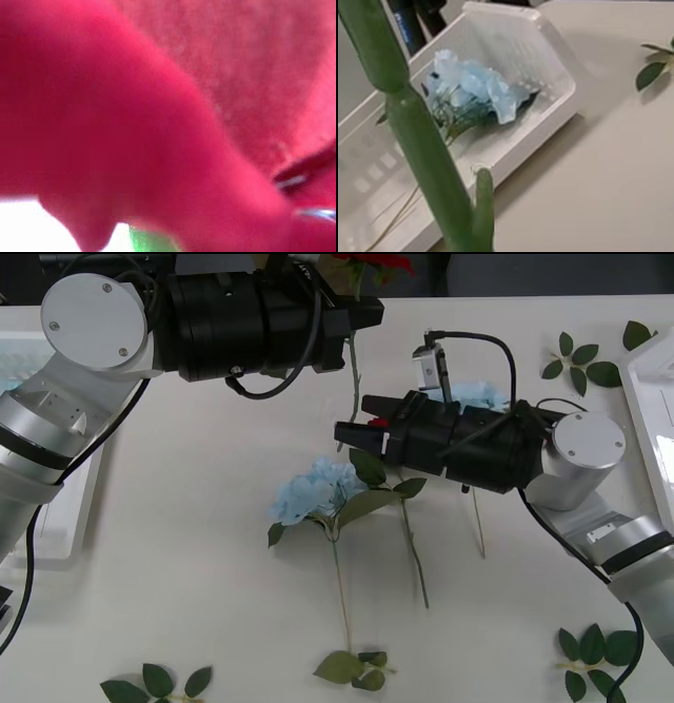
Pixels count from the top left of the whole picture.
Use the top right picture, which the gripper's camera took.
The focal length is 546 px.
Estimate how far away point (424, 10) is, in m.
1.022
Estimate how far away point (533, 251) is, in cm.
46.7
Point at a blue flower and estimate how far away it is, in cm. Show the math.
Position in the image: (476, 96)
Endpoints: (456, 137), (489, 68)
Size in pixels = sqrt((489 - 456)^2 + (137 - 68)^2) = 76 px
Real size: about 9.6 cm
Depth = focal length * real size / size in pixels = 546 * 9.6 / 76 = 69.0 cm
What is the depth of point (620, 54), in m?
0.635
